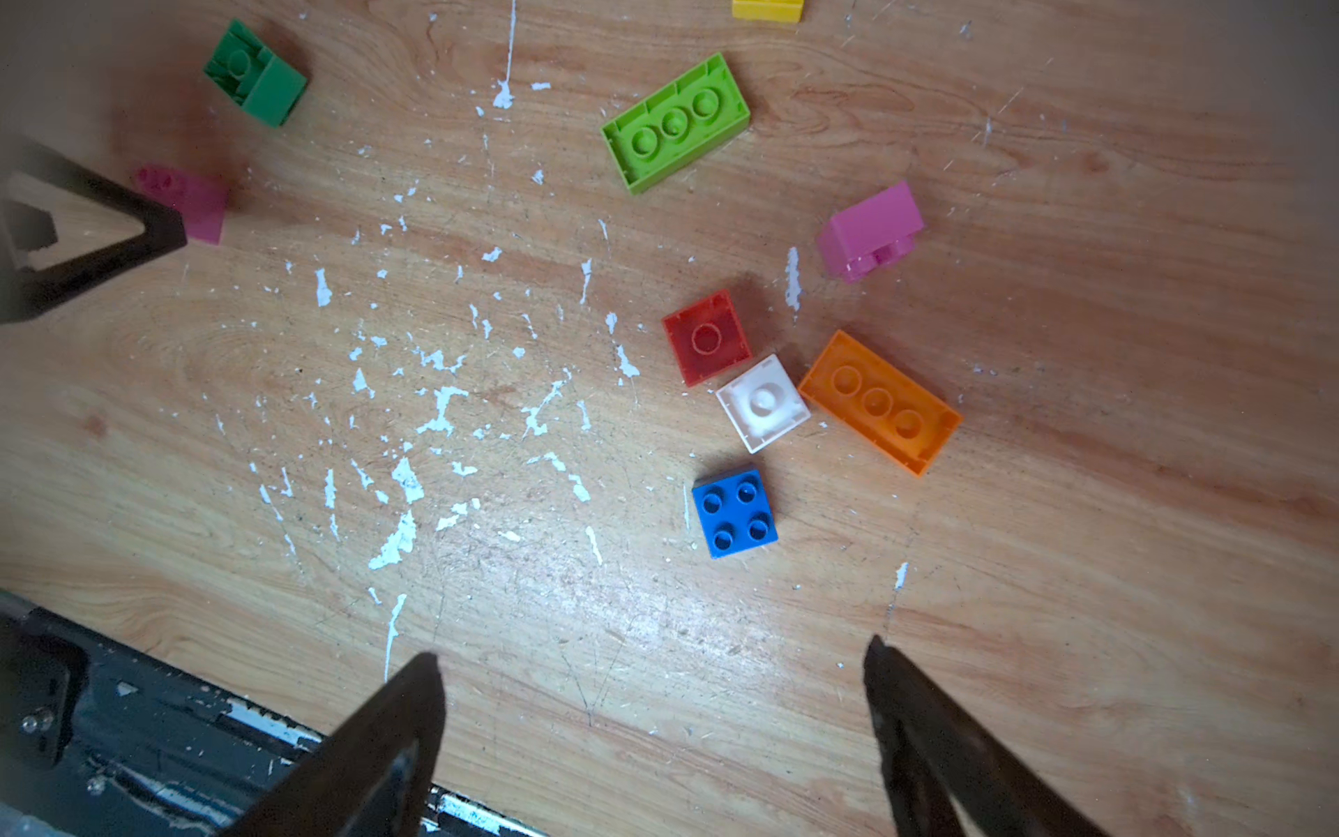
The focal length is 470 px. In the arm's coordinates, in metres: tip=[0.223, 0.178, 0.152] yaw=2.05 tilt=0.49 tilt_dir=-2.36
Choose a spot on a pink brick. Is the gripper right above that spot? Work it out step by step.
Pink brick: at (867, 234)
Spot straight below the gripper: (699, 526)
Offset right in the image ≈ 0.068 m
Offset up in the image ≈ 0.117 m
Image right, in the arm's axes = (cos(yaw), sin(yaw)) = (cos(2.05), sin(2.05)) = (-0.461, 0.887)
Image up, in the arm's axes = (-sin(yaw), cos(yaw)) = (-0.887, -0.461)
Move = offset right * image right + offset up * image up = 0.068 * (-0.461, 0.887) + 0.117 * (-0.887, -0.461) = (-0.135, 0.006) m
New position = tip + move = (0.223, 0.178) + (-0.135, 0.006) = (0.088, 0.184) m
Distance to move = sqrt((-0.135)^2 + 0.006^2) = 0.135 m
Lined up (within 0.02 m)? 0.135 >= 0.02, so no
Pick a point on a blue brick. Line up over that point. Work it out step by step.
Blue brick: at (732, 503)
Spot straight below the gripper: (699, 526)
Offset right in the image ≈ 0.015 m
Offset up in the image ≈ 0.009 m
Image right, in the arm's axes = (cos(yaw), sin(yaw)) = (cos(2.05), sin(2.05)) = (-0.461, 0.887)
Image up, in the arm's axes = (-sin(yaw), cos(yaw)) = (-0.887, -0.461)
Move = offset right * image right + offset up * image up = 0.015 * (-0.461, 0.887) + 0.009 * (-0.887, -0.461) = (-0.015, 0.009) m
New position = tip + move = (0.223, 0.178) + (-0.015, 0.009) = (0.208, 0.187) m
Distance to move = sqrt((-0.015)^2 + 0.009^2) = 0.017 m
Lined up before moving (within 0.02 m)? 0.017 < 0.02, so yes
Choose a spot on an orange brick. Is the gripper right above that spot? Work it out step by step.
Orange brick: at (853, 381)
Spot straight below the gripper: (699, 526)
Offset right in the image ≈ 0.069 m
Offset up in the image ≈ 0.062 m
Image right, in the arm's axes = (cos(yaw), sin(yaw)) = (cos(2.05), sin(2.05)) = (-0.461, 0.887)
Image up, in the arm's axes = (-sin(yaw), cos(yaw)) = (-0.887, -0.461)
Move = offset right * image right + offset up * image up = 0.069 * (-0.461, 0.887) + 0.062 * (-0.887, -0.461) = (-0.087, 0.033) m
New position = tip + move = (0.223, 0.178) + (-0.087, 0.033) = (0.136, 0.211) m
Distance to move = sqrt((-0.087)^2 + 0.033^2) = 0.093 m
Lined up (within 0.02 m)? 0.093 >= 0.02, so no
